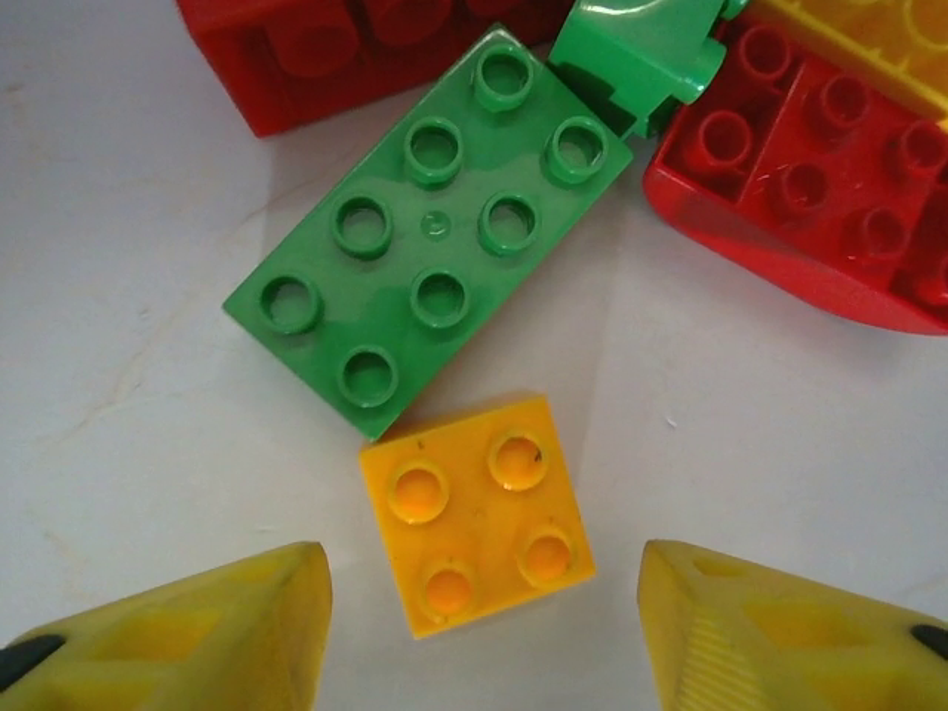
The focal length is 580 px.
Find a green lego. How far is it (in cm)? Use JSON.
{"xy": [400, 265], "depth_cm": 8.9}
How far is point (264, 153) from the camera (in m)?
0.106
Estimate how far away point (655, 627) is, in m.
0.086
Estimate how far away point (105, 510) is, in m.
0.103
